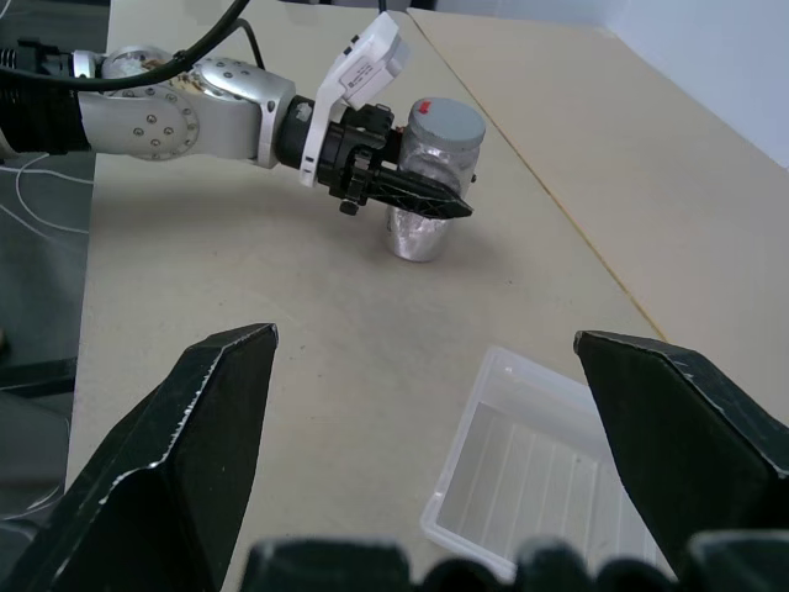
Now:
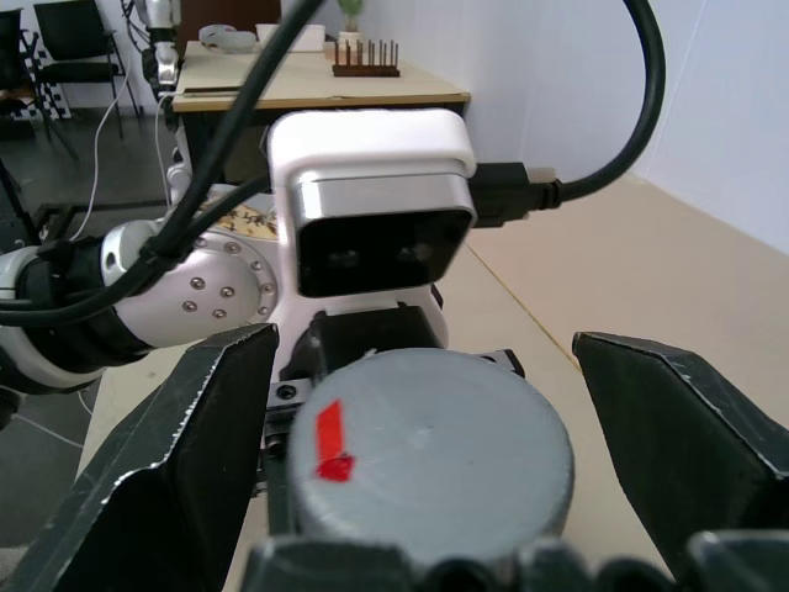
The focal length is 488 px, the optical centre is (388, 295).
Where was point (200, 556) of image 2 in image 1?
on the gripper
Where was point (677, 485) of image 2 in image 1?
on the gripper
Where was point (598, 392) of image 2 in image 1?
on the gripper
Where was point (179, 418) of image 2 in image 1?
on the gripper
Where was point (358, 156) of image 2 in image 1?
out of view
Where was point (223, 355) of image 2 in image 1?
on the gripper
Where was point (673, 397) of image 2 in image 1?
on the gripper
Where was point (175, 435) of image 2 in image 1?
on the gripper
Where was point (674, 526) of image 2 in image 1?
on the gripper
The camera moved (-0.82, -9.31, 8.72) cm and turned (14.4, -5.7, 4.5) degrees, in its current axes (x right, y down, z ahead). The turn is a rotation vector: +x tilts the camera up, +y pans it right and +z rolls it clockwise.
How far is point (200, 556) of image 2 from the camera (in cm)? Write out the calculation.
In image 1: it moves with the camera, so can't triangulate
Depth by eye ≈ 6.3 cm
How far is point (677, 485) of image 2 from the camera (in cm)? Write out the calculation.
In image 1: it moves with the camera, so can't triangulate
Depth by eye ≈ 7.0 cm
